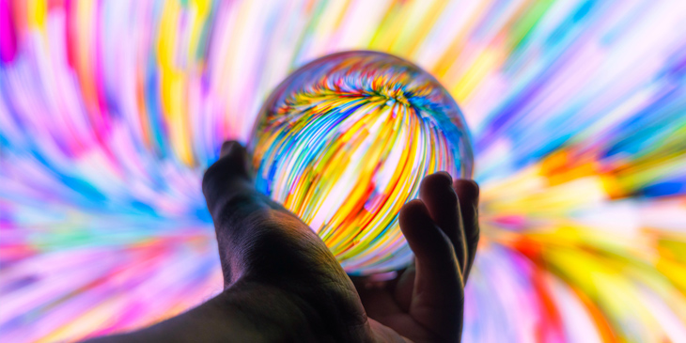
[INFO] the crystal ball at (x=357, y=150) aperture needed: 7.9 cm
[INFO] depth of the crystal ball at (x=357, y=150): 16.7 cm
